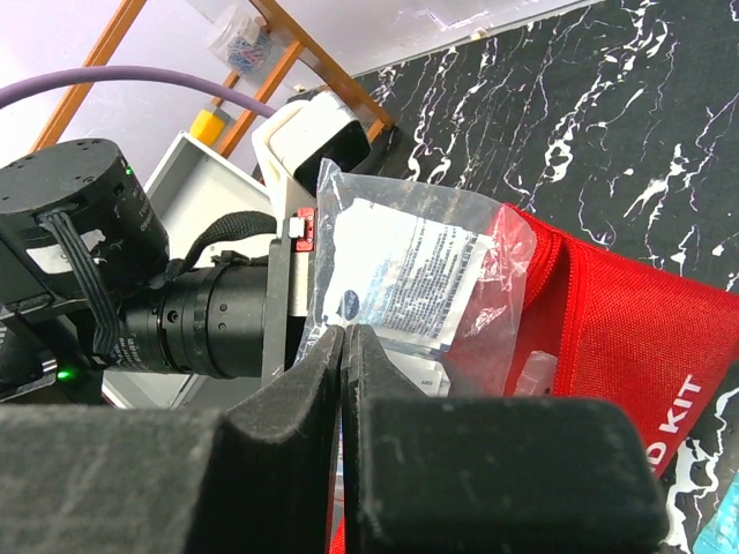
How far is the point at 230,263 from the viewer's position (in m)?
0.228

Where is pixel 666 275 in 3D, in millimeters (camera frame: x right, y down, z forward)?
(128, -3, 194)

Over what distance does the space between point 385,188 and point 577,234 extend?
0.257m

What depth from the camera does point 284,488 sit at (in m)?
0.054

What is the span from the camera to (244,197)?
1.499 ft

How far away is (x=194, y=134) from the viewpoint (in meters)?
0.513

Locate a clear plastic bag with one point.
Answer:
[403, 271]

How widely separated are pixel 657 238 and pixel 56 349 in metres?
0.365

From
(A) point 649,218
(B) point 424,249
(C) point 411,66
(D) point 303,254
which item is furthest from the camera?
(C) point 411,66

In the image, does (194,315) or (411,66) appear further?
(411,66)

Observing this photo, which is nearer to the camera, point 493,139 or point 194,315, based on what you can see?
point 194,315

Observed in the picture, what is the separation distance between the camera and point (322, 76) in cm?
52.0

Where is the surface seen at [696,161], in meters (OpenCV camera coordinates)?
(0.228, -0.084, 0.314)

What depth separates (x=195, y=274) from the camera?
224 millimetres

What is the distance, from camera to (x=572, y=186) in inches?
14.62

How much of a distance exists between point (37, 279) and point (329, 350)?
15.3 cm

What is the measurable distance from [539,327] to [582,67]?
0.333m

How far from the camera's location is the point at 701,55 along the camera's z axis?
1.125 ft
